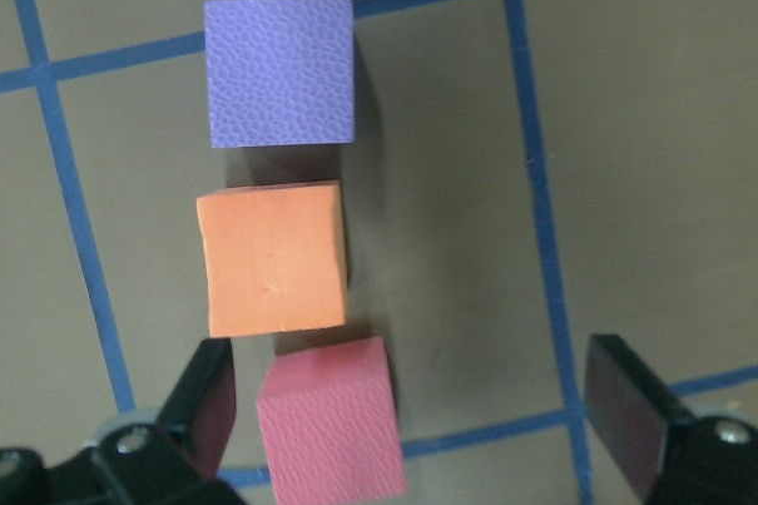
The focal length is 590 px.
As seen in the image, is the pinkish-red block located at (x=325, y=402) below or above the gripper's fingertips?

Below

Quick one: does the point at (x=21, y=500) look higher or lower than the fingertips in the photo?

Lower

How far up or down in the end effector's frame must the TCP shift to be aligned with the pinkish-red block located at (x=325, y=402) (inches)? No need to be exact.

3 in down

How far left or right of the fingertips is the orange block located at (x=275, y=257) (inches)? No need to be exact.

2 in to the left

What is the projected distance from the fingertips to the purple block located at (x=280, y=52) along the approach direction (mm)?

97 mm

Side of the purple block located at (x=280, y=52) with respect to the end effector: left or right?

Left

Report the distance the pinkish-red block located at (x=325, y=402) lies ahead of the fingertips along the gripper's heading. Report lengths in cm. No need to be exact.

9 cm

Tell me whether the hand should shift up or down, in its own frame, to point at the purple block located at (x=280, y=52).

Up

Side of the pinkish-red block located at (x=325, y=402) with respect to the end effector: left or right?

Left

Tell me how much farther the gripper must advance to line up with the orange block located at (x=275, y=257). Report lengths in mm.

88 mm

